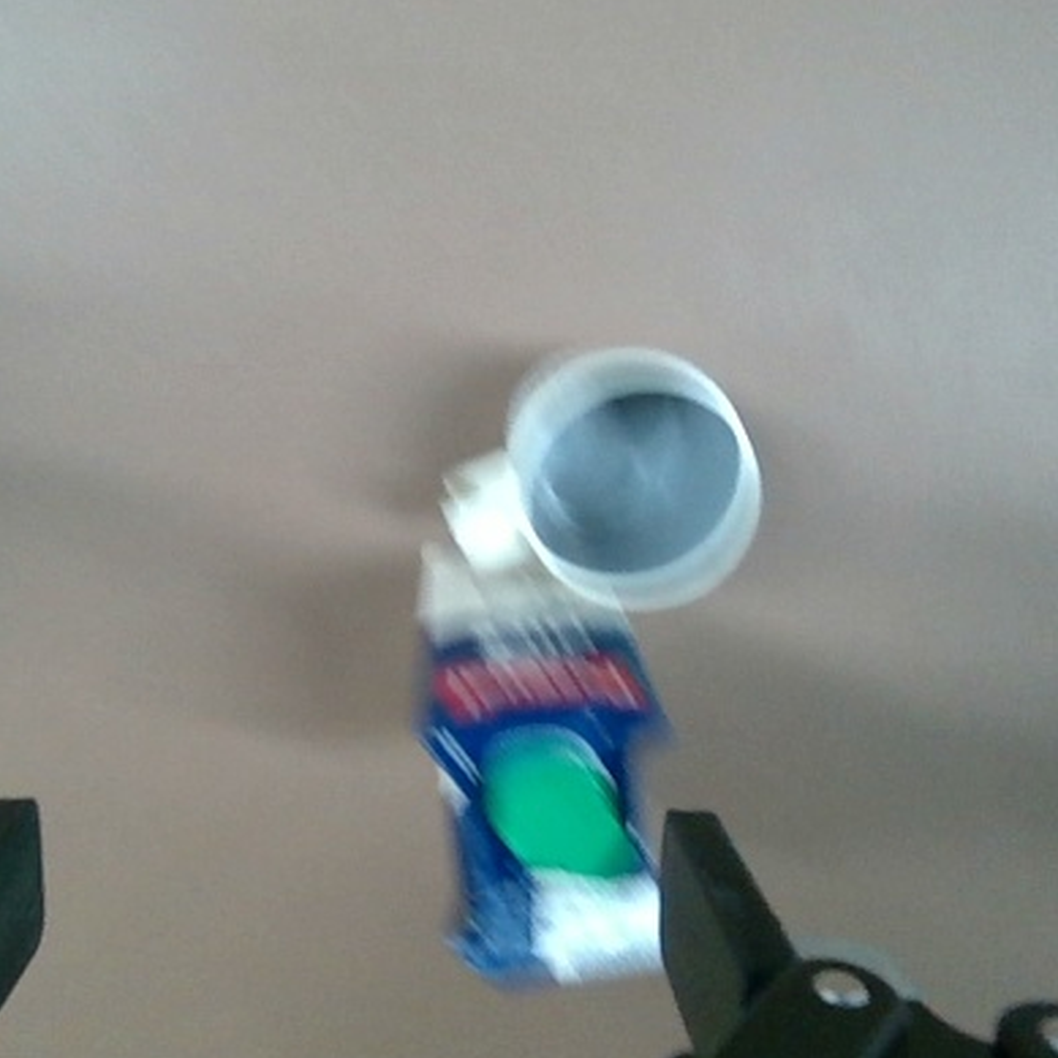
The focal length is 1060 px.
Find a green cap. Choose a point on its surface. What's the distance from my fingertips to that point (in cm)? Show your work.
Where the fingertips would meet: pixel (353, 867), depth ≈ 16.4 cm
Green cap: pixel (553, 809), depth ≈ 28.8 cm
Forward = object depth - fingertip depth = 28.8 - 16.4 = 12.4 cm
Right of the fingertips ≈ 4.7 cm
Down from the fingertips ≈ 3.1 cm
Total distance = sqrt(forward^2 + right^2 + down^2) = sqrt(12.4^2 + 4.7^2 + 3.1^2) = 13.6 cm
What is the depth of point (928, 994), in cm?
48.4
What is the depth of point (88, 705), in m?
0.482
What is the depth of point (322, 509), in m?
0.460
